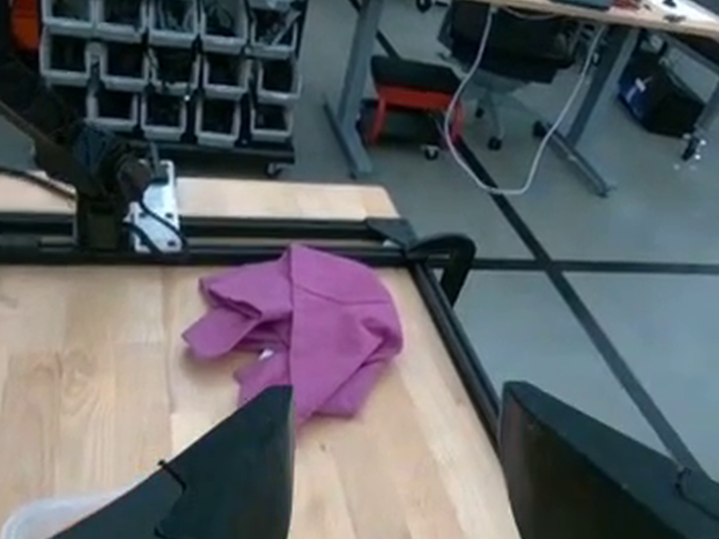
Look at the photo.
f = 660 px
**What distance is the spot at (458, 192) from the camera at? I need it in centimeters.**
Roughly 281.2 centimeters from the viewpoint.

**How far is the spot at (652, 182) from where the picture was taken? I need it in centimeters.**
Around 332.2 centimeters.

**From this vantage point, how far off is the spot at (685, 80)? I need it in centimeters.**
Depth: 406.7 centimeters.

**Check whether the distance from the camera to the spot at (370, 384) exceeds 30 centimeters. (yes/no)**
Yes.

